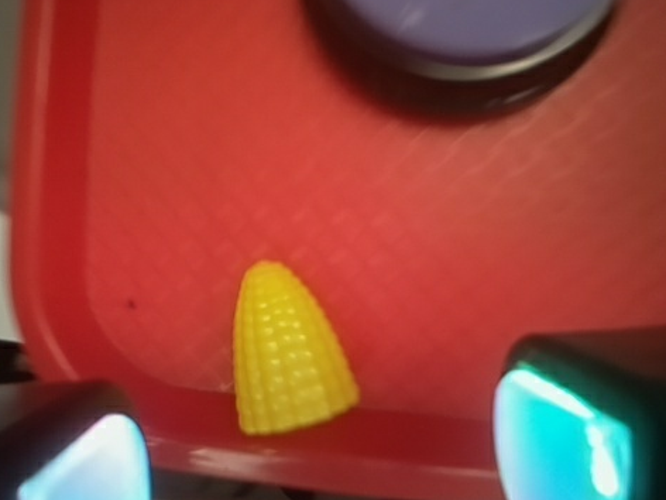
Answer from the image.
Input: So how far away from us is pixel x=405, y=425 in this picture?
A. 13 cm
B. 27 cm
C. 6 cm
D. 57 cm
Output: A
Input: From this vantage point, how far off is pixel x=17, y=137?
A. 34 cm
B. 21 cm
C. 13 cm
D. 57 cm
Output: C
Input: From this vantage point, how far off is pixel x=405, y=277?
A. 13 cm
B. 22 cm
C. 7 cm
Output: A
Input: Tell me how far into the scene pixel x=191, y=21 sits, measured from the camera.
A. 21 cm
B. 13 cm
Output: B
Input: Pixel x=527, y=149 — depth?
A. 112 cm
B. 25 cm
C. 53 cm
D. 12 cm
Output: D
